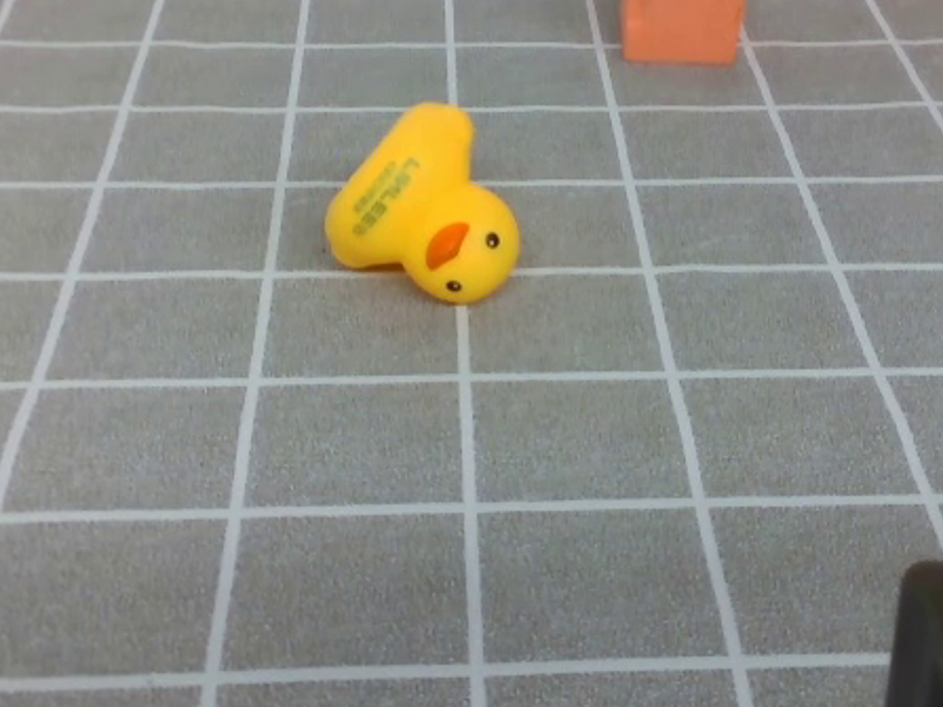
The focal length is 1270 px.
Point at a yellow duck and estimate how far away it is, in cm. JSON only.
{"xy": [408, 209], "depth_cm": 29.9}
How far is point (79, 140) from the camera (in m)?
0.375
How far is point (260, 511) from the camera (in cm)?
26.7
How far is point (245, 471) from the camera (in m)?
0.276
